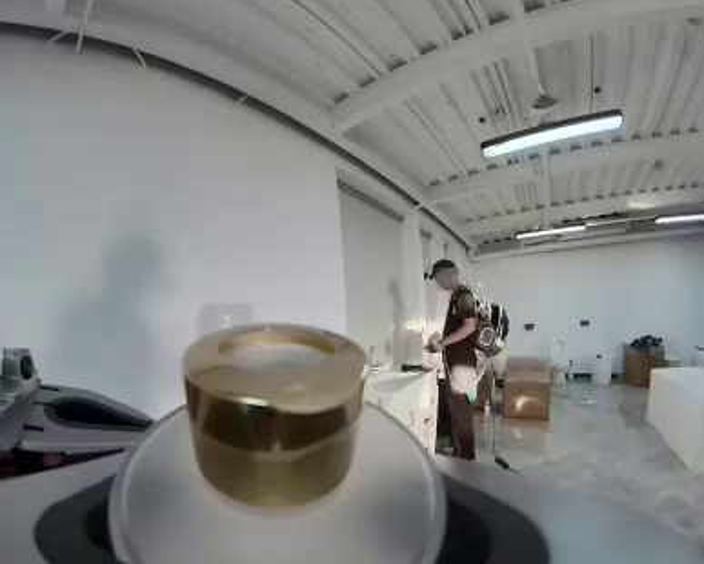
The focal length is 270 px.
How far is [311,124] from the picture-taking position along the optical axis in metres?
2.068

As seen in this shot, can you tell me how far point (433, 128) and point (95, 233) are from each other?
2842 millimetres

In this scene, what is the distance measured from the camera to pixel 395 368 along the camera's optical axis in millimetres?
2742

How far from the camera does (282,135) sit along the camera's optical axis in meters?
1.983

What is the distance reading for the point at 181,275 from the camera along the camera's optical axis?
1192mm

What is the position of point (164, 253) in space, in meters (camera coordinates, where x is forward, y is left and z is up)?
(1.136, 0.896, 0.161)

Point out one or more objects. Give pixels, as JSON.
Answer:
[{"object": "container", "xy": [279, 524]}, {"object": "shiny gold cap", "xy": [273, 413]}]

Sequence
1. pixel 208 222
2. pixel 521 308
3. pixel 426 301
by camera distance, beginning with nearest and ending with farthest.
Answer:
1. pixel 208 222
2. pixel 426 301
3. pixel 521 308

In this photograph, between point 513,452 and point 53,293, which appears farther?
point 513,452

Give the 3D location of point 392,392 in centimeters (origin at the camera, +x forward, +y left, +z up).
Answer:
(177.1, -28.6, -72.0)

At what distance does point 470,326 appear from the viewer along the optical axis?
221.3 cm

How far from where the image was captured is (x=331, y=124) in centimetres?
214.2

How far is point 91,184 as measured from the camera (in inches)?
34.53

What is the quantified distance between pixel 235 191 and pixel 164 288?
753 millimetres

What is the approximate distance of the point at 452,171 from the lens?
3450 mm

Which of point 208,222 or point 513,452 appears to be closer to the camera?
point 208,222

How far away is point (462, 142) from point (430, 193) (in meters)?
1.023

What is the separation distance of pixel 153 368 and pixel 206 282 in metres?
0.519
